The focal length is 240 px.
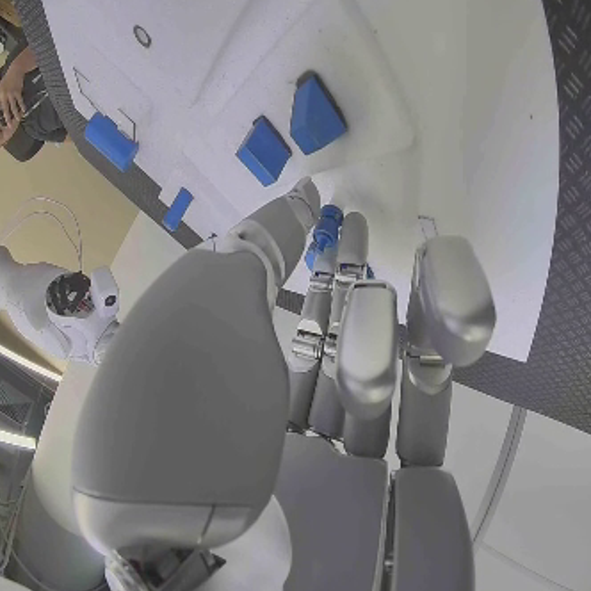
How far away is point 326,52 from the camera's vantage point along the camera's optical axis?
0.218 ft

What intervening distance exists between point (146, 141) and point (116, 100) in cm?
7.9

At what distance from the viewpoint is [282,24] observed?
65mm

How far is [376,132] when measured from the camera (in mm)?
83

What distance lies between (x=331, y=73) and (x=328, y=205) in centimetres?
7.7

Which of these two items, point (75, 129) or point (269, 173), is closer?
point (269, 173)

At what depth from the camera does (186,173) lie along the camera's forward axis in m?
0.207

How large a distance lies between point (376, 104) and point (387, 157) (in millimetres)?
26

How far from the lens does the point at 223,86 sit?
0.337ft

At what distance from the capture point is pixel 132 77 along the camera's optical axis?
4.70 inches

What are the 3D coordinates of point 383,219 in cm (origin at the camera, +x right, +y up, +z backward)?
(5.1, 3.4, -13.3)

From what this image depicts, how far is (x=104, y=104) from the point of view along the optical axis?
0.438 ft

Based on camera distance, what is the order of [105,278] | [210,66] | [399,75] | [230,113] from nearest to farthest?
1. [399,75]
2. [210,66]
3. [230,113]
4. [105,278]

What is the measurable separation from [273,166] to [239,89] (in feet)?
0.112

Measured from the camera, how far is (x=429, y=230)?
0.118 metres

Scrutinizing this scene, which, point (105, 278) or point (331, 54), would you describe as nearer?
point (331, 54)

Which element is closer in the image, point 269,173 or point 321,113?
point 321,113

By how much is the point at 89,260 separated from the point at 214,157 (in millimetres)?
1807

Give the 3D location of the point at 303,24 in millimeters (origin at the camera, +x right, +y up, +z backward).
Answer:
(5, 71, -61)

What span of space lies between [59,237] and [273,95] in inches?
76.64

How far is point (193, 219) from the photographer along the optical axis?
0.318m

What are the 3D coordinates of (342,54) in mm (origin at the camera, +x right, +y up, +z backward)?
(18, 63, -65)

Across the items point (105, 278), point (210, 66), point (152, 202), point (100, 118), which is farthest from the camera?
point (152, 202)
